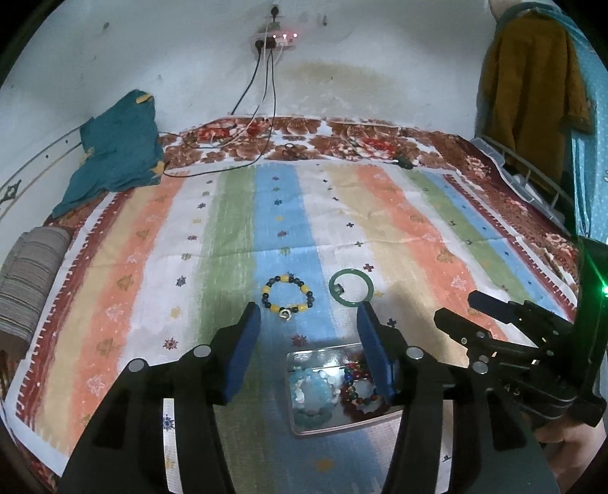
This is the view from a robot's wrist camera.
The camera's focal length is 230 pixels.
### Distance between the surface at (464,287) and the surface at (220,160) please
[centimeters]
~78.5 cm

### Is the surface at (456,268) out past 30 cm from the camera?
Yep.

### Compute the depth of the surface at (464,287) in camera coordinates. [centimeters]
I'd estimate 38.8 cm.

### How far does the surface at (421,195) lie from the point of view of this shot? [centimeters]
Maybe 64.1 cm.

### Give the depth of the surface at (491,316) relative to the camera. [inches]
Estimated at 6.4 in.

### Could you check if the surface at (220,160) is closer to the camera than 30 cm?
Nope.

